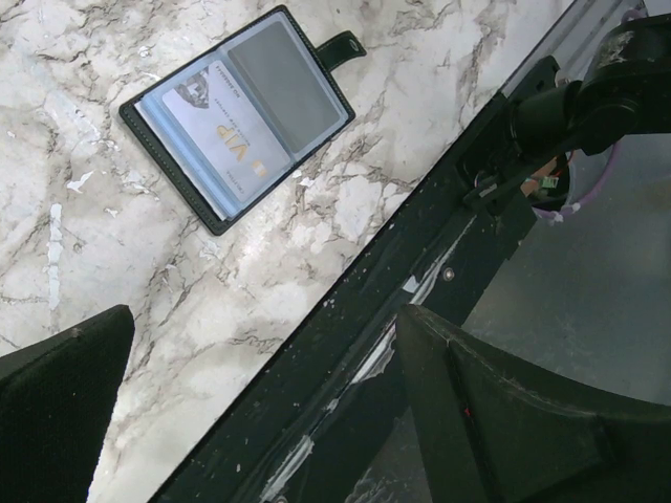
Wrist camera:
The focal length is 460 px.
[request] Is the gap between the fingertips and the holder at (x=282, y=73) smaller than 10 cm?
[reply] no
